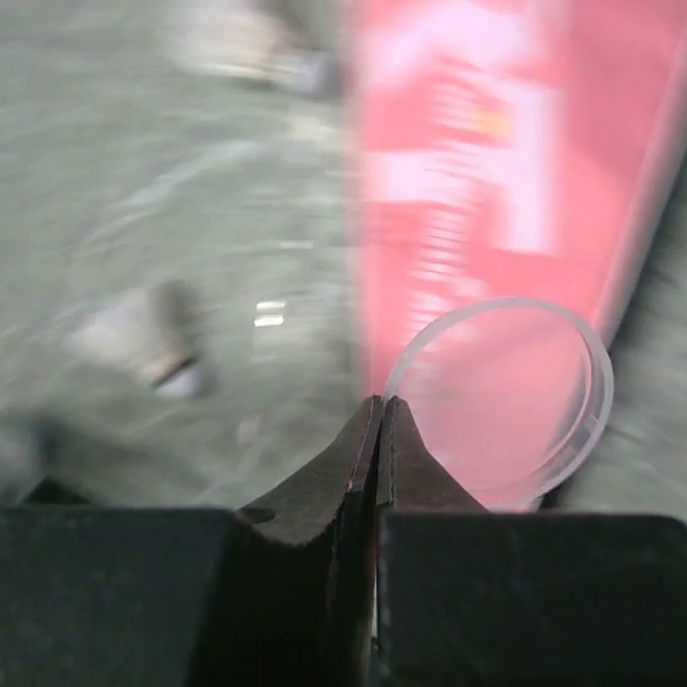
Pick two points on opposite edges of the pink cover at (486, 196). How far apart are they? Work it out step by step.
Physical size: about 16.4 cm
Edges: (359, 196), (666, 196)
Apparent size = 666 - 359 = 307 px
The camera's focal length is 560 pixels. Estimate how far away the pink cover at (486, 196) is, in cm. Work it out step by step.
Depth = focal length * physical size / apparent size = 560 * 16.4 / 307 = 29.9 cm
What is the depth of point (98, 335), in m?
0.408
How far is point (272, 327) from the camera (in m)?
0.391
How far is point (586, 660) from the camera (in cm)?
2.8
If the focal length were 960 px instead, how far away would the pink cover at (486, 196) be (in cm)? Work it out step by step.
Depth = focal length * physical size / apparent size = 960 * 16.4 / 307 = 51.3 cm
